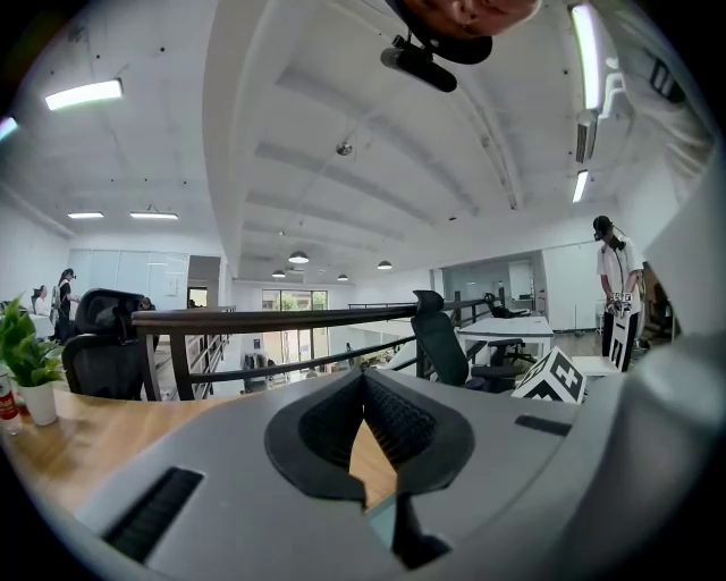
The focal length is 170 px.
what is distance of point (x=492, y=247) to the camera
Tell me briefly.
Roughly 4.60 metres from the viewpoint.
What's the camera's distance to point (x=293, y=234)? Answer in a sentence.
I'd say 5.77 metres.
Depth difference? point (x=267, y=306) vs. point (x=447, y=201). Tell me briefly.
Roughly 2.86 metres farther from the camera.
